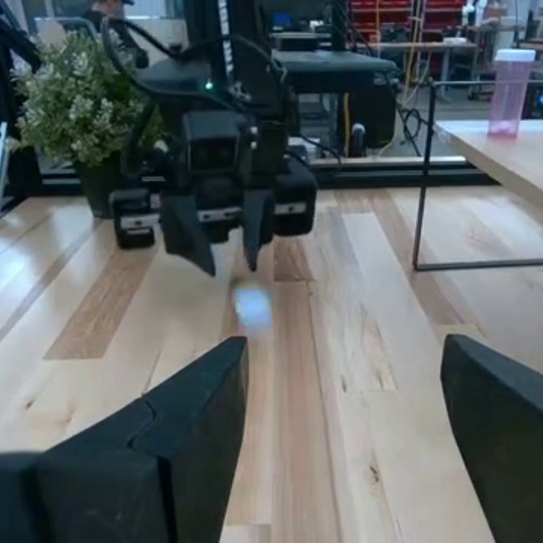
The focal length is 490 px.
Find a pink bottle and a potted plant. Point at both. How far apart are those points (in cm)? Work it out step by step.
Pink bottle: at (515, 59), depth ≈ 35.5 cm
Potted plant: at (82, 106), depth ≈ 52.7 cm
Gap in the image plane ≈ 39.5 cm
Depth gap = 52.7 - 35.5 = 17.2 cm
Distance = √(gap in the image plane² + depth gap²) = √(39.5² + 17.2²) = 43.1 cm
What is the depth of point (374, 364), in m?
0.37
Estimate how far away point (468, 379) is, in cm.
9.1
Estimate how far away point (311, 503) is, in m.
0.26
